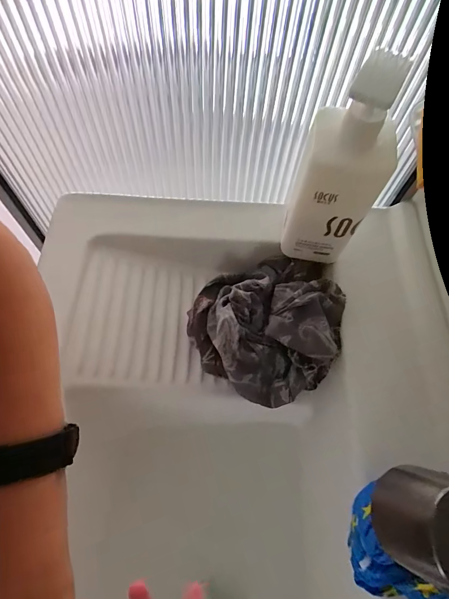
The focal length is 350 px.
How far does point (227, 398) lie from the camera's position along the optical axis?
50.3cm

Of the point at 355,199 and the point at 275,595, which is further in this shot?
the point at 275,595

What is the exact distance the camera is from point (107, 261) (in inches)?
18.39

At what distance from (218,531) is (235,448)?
0.339ft

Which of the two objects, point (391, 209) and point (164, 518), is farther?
point (391, 209)

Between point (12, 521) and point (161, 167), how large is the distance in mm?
518

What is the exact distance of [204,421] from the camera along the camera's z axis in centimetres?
49.7

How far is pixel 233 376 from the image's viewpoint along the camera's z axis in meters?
0.407

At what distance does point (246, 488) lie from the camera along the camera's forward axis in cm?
48.1

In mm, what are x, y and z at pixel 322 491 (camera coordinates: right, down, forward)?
(131, 256, 465)

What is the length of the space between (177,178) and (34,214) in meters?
0.234

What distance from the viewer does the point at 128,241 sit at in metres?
0.472

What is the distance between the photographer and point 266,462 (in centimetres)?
49.3

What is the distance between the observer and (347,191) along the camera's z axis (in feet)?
1.117

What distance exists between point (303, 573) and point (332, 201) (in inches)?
17.30

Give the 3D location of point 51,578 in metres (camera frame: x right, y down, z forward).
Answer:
(-0.099, 0.159, 0.199)

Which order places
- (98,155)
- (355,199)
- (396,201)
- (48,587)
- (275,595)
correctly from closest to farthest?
1. (48,587)
2. (355,199)
3. (275,595)
4. (396,201)
5. (98,155)

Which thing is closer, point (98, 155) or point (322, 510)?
point (322, 510)

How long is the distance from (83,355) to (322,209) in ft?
1.047

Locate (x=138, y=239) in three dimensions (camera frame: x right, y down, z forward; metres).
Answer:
(-0.117, -0.081, 0.474)

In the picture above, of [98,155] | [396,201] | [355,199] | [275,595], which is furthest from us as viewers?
[98,155]

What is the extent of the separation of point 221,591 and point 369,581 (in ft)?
0.805

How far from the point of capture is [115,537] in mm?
429
